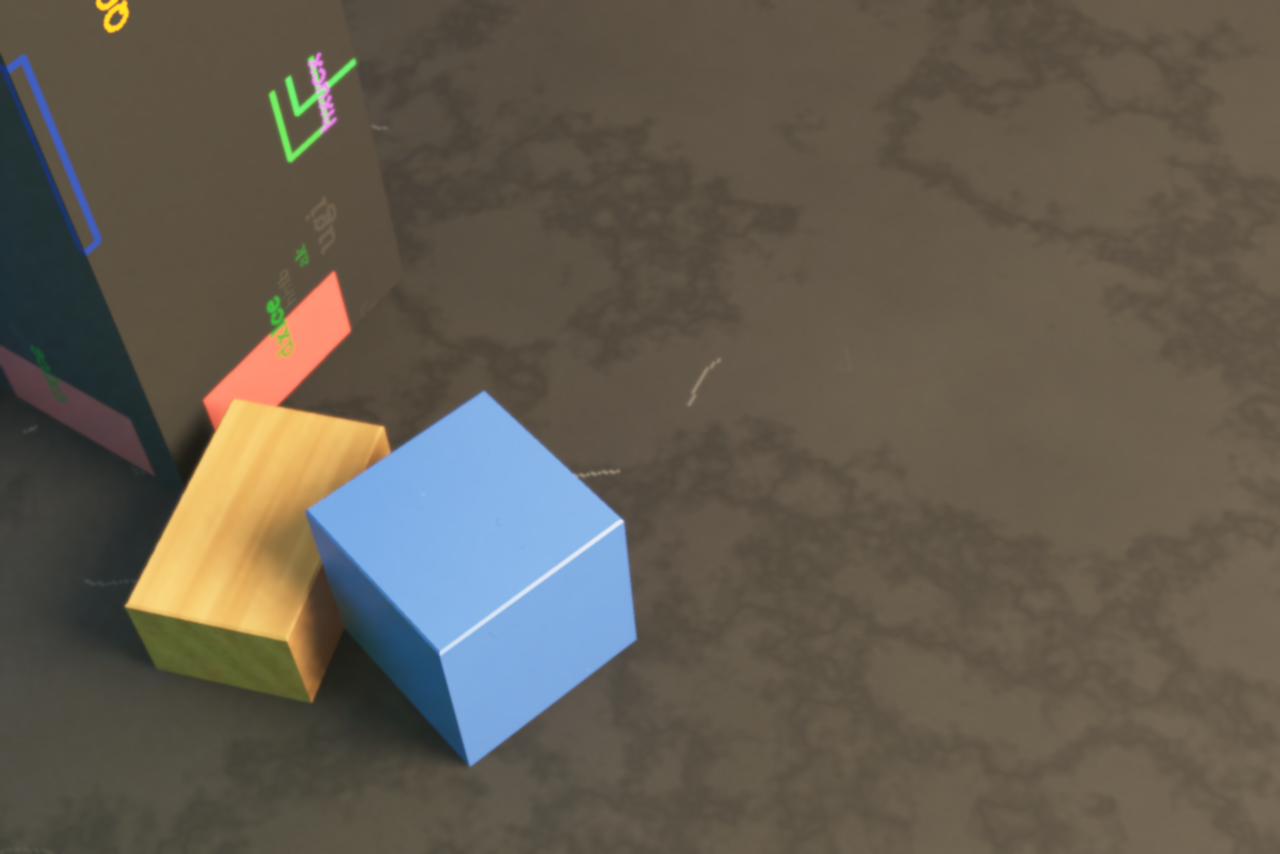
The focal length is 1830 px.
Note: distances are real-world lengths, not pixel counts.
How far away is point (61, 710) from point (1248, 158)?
29.5 centimetres

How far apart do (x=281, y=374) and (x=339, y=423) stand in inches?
1.45

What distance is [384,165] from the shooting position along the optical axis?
1.480 feet

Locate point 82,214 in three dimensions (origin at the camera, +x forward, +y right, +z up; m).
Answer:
(0.327, -0.099, 0.038)

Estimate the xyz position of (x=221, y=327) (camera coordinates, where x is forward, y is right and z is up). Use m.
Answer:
(0.375, -0.086, 0.020)

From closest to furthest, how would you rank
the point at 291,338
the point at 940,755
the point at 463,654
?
the point at 463,654, the point at 940,755, the point at 291,338

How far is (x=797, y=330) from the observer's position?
0.411 meters

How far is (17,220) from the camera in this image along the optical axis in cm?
33.9

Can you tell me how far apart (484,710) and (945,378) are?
0.426 ft

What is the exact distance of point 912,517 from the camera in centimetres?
37.8

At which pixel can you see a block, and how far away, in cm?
(252, 553), 35.2 cm

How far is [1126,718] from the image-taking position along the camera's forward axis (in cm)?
34.7

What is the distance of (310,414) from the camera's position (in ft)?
1.222

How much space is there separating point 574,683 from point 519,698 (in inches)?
0.60

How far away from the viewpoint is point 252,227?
1.214 feet

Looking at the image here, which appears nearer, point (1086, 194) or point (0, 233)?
point (0, 233)

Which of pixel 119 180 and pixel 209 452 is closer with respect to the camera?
pixel 119 180

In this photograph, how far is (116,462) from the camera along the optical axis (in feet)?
1.307
